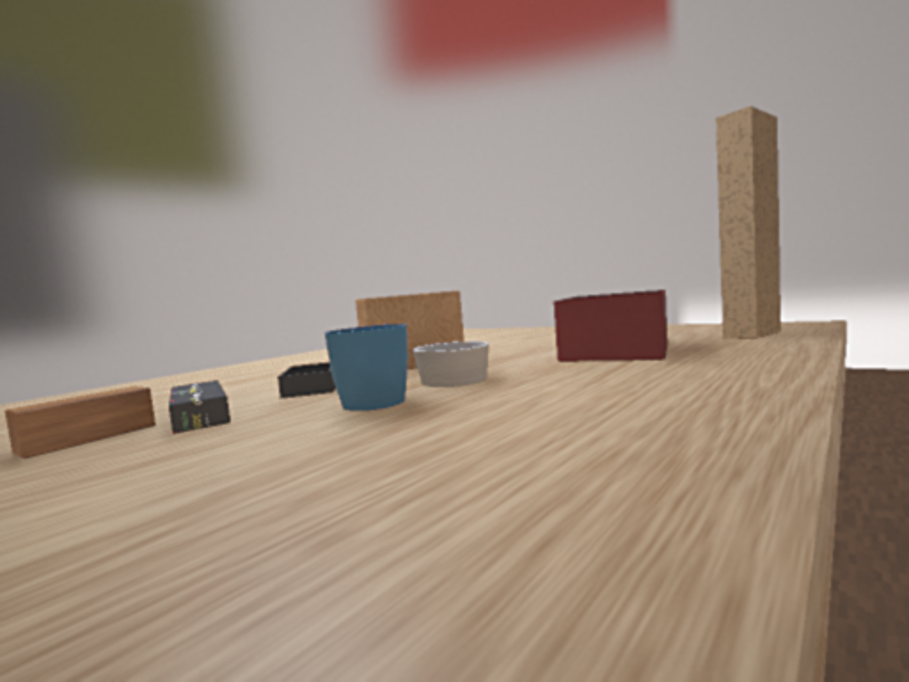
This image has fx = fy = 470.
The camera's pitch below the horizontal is 6°.
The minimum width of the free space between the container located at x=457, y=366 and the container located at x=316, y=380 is 0.07 meters.
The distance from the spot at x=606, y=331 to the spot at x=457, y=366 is 0.14 meters.
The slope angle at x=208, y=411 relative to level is 90°.
